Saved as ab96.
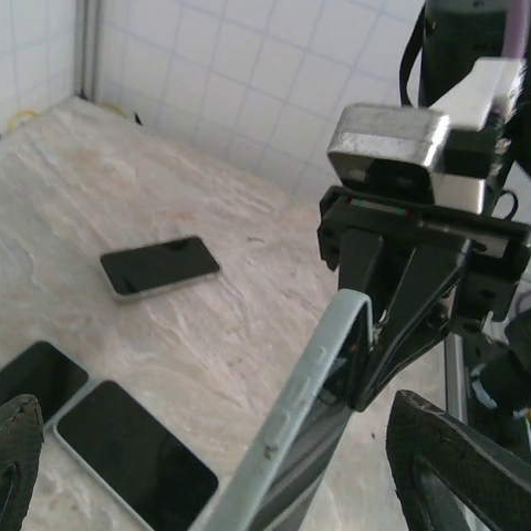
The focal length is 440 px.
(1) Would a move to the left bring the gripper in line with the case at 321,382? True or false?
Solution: False
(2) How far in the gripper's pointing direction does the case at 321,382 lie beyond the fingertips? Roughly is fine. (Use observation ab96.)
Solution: 36 millimetres
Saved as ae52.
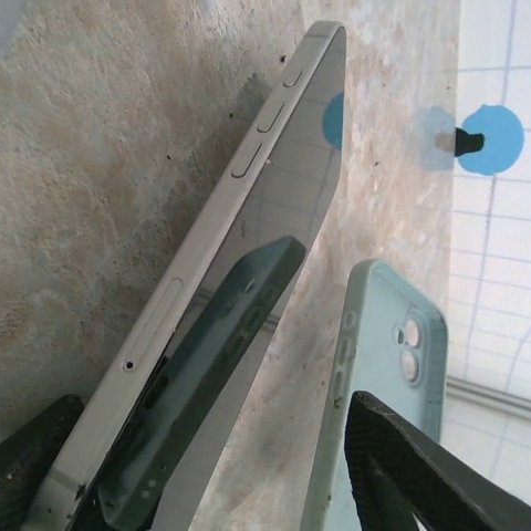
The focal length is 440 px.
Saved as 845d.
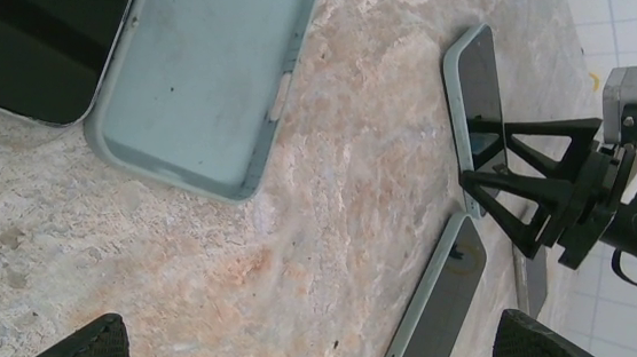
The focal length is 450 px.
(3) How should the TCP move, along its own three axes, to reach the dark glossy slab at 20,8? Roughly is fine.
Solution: Left: 80 millimetres, then up: 59 millimetres, then forward: 60 millimetres
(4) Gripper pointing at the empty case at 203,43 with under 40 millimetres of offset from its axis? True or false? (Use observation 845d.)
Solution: False
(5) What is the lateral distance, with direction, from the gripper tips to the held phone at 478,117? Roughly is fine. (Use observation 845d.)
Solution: Right: 133 millimetres
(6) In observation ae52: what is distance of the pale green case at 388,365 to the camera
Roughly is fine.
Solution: 195 millimetres
